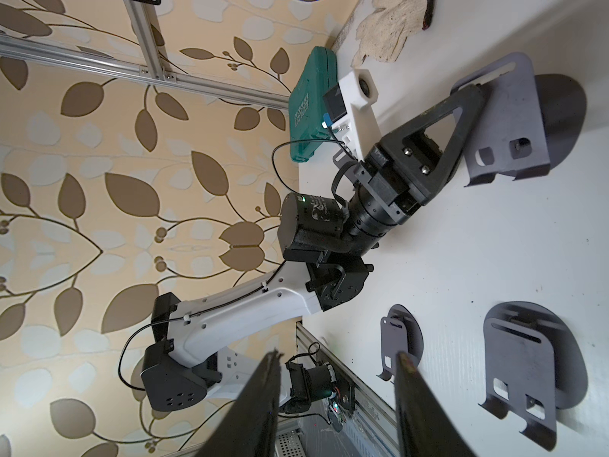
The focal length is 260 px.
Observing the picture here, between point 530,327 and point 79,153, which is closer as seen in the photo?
point 530,327

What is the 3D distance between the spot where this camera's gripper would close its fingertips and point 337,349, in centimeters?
55.7

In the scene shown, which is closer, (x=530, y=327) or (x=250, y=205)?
(x=530, y=327)

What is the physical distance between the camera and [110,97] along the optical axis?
782 mm

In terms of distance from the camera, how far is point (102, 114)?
77.7 cm

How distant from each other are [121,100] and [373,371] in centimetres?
92.7

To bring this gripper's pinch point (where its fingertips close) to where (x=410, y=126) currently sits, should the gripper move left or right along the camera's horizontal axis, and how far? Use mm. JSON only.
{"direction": "right", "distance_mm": 88}

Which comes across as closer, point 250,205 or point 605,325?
point 605,325

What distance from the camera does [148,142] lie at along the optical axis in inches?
31.80

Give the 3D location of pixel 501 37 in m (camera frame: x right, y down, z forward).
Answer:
(0.194, -0.175, 0.227)

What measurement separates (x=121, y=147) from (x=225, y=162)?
0.274 metres

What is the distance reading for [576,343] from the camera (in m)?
0.183

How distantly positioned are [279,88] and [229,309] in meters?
0.732

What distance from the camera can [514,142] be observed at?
0.587 ft

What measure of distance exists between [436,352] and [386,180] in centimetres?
22.8

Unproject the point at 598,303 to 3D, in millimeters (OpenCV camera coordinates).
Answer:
(222, 53, 169)

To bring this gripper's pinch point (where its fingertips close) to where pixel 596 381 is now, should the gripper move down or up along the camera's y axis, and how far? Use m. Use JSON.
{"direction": "down", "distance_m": 0.060}

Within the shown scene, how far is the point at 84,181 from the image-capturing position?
766 millimetres

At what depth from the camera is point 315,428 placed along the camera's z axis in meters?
0.724

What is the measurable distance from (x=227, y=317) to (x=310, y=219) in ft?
0.543

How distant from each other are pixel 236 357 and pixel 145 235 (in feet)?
1.732

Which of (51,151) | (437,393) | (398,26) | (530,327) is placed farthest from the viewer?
(51,151)

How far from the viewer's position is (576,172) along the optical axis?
177mm

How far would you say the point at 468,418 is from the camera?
0.276m

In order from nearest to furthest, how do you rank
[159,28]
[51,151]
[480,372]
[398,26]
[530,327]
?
[530,327]
[480,372]
[398,26]
[159,28]
[51,151]

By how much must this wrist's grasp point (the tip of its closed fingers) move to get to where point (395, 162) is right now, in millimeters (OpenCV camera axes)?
(78, -109, 145)

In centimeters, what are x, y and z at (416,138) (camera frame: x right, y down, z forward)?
(11.0, -8.2, 23.6)
